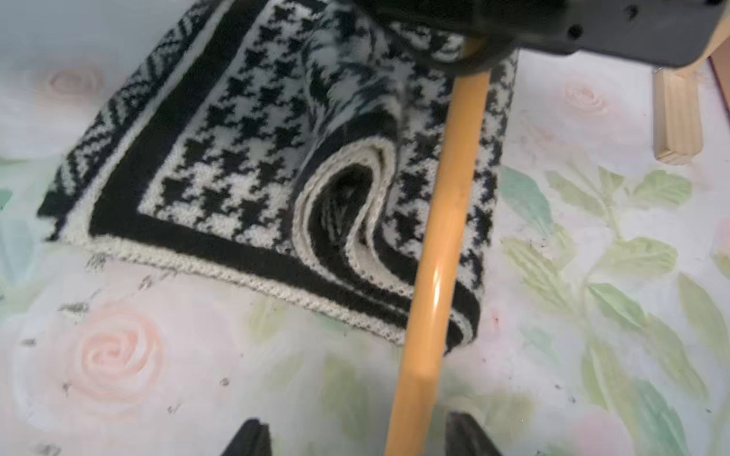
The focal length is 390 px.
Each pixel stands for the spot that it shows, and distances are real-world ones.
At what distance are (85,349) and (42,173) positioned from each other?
0.348ft

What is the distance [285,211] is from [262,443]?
0.424 feet

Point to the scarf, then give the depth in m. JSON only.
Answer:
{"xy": [244, 149], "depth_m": 0.224}

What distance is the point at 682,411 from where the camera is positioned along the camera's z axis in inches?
8.69

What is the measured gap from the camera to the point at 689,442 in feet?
0.702

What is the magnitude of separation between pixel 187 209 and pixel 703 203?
14.09 inches

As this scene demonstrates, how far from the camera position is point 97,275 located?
0.196 metres

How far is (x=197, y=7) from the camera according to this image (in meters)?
0.278

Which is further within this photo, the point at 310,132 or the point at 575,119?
the point at 575,119

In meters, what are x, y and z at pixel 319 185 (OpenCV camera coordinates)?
(-0.017, -0.015, 0.143)

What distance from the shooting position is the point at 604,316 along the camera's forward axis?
0.240 m

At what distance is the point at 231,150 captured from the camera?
0.221 m

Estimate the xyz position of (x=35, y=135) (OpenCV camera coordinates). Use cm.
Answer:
(-20.1, -5.3, 22.7)

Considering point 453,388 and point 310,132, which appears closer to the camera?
point 453,388

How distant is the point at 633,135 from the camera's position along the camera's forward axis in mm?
326

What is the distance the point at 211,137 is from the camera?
0.735ft

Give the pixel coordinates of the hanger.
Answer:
(439,239)

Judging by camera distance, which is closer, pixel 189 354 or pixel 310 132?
pixel 189 354

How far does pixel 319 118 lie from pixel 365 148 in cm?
3.9
